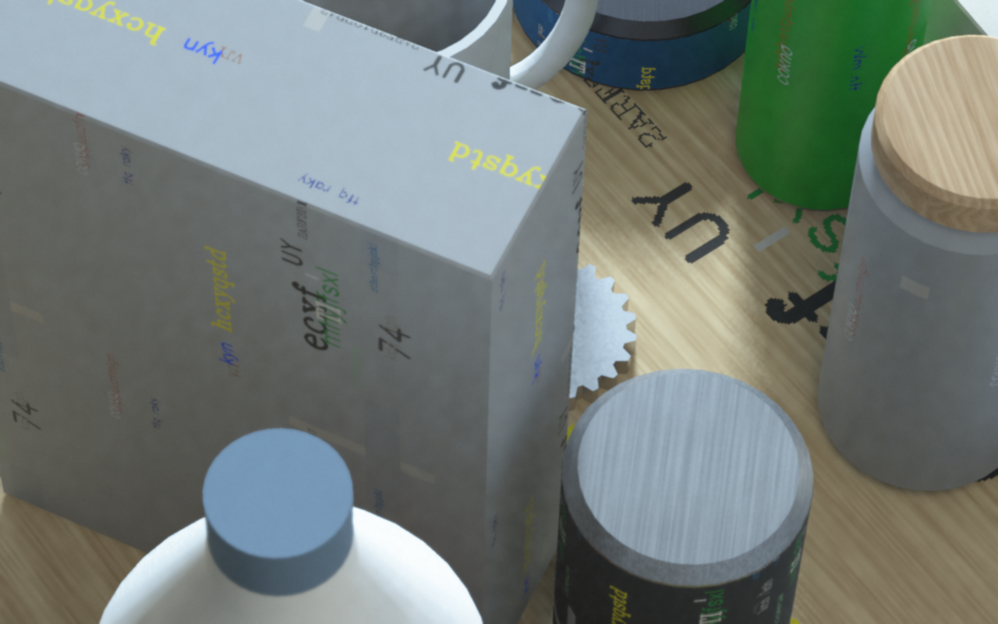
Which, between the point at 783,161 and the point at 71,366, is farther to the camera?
the point at 783,161

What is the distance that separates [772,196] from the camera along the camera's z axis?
1.151m

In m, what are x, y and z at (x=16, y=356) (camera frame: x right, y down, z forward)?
(-0.134, 0.012, 1.019)

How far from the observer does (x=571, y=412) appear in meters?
1.112

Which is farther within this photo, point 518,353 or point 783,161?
point 783,161

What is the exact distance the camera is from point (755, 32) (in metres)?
1.104

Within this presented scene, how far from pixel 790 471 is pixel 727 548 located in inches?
1.14

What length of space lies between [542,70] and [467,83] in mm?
236

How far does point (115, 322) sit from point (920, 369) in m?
0.230

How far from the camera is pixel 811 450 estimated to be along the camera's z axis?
3.629 feet

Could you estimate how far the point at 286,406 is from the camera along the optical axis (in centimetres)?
97.3

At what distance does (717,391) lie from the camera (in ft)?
3.192

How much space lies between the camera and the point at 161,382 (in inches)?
39.10

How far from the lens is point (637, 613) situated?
0.963m

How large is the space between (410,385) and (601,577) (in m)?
0.075

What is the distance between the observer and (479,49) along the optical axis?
3.462ft

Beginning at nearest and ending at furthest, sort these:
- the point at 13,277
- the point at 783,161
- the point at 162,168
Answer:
the point at 162,168 → the point at 13,277 → the point at 783,161

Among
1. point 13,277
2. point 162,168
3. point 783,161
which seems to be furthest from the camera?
point 783,161

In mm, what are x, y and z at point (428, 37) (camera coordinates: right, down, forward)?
(-22, -85, 1143)

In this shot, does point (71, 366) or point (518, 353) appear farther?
point (71, 366)

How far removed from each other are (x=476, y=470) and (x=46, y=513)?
0.187m

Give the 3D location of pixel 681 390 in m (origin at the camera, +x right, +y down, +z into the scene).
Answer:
(0.048, 0.021, 0.973)

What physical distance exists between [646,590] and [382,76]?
15.2 centimetres
